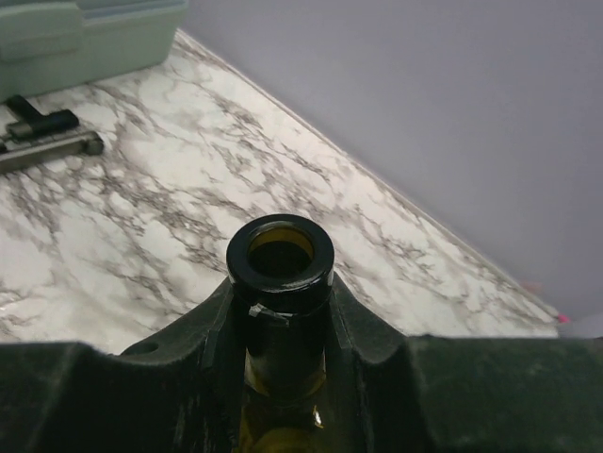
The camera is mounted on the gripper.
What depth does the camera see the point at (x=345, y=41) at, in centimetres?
I'd estimate 56.5 cm.
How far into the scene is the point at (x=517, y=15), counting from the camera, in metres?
The camera is 0.454 m from the point at (x=517, y=15).
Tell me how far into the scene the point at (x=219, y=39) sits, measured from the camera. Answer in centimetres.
It's 65.7 cm away.
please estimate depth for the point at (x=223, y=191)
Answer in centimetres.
53.3 cm or so.
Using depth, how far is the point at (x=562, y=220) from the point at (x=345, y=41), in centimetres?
About 45.8 cm, straight-line.
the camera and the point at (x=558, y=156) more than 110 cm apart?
Nope.
